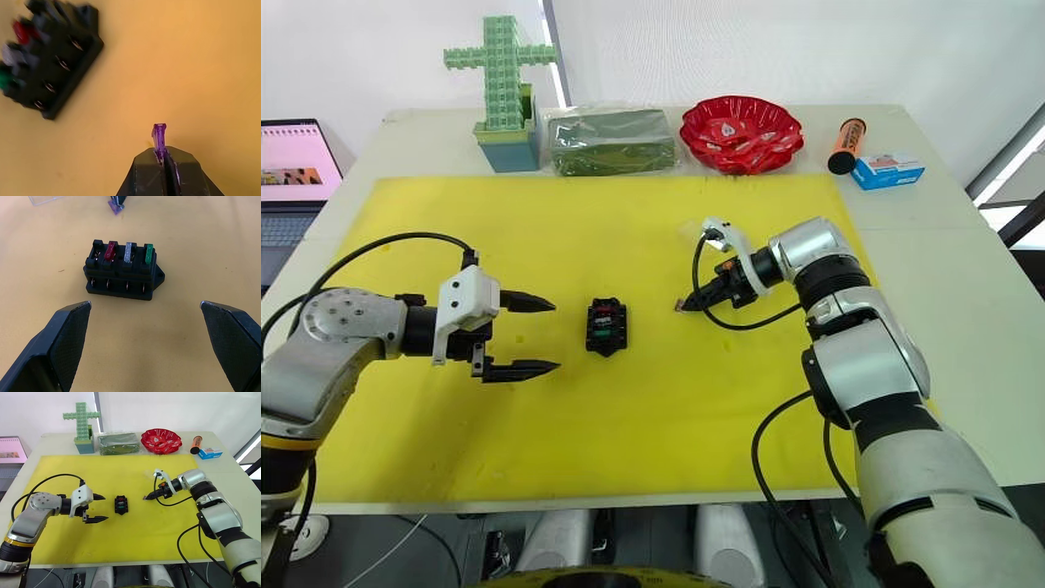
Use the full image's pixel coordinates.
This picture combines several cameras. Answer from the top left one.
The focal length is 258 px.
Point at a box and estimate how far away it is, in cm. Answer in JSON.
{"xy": [50, 58], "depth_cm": 14.5}
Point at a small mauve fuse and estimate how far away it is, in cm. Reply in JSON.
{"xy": [159, 136], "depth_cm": 10.0}
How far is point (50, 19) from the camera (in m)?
0.14
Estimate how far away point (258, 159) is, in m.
0.09
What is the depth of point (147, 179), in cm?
7.1
